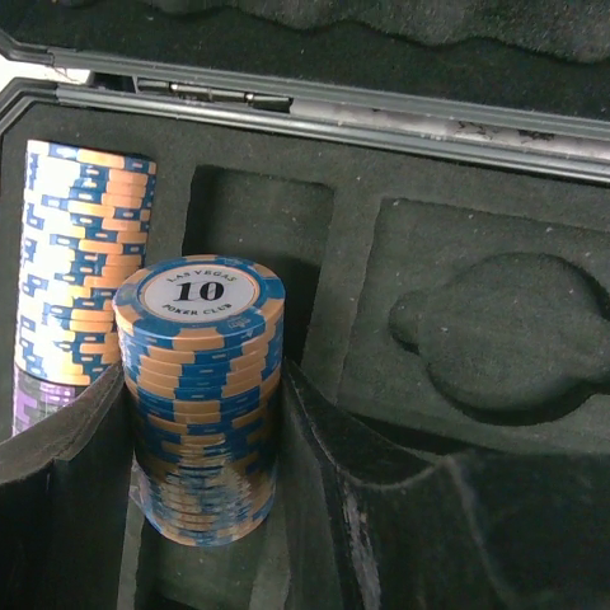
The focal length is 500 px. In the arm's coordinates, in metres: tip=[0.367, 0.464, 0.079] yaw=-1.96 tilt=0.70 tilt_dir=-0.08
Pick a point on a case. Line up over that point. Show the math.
Case: at (418, 184)
Where the gripper would land: (211, 373)
Gap right in the picture ≈ 0.056 m
Gap up in the picture ≈ 0.054 m
Picture right, in the arm's axes = (cos(yaw), sin(yaw)) = (cos(-1.96), sin(-1.96)) = (-0.379, -0.925)
Picture up, in the arm's axes = (-sin(yaw), cos(yaw)) = (0.925, -0.379)
Move = gap right × picture right + gap up × picture up = 0.056 × (-0.379, -0.925) + 0.054 × (0.925, -0.379) = (0.029, -0.072) m
Goal = tip + move = (0.367, 0.464) + (0.029, -0.072) = (0.396, 0.392) m
Length of the move = √(0.029² + (-0.072)²) = 0.078 m
Lined up already (within 0.02 m)? 0.078 ≥ 0.02, so no
